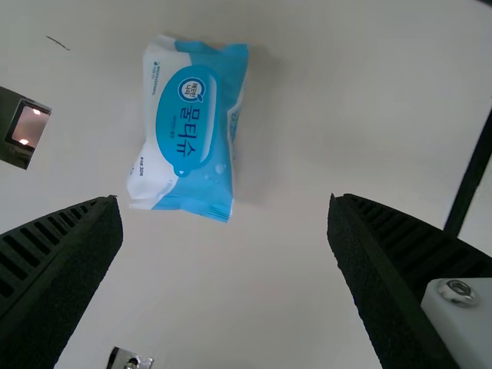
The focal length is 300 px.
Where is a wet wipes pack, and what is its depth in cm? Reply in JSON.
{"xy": [194, 80], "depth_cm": 22.9}
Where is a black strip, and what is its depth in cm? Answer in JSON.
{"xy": [480, 157], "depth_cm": 30.4}
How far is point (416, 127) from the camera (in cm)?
29.7
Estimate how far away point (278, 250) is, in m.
0.29
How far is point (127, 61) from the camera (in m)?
0.27
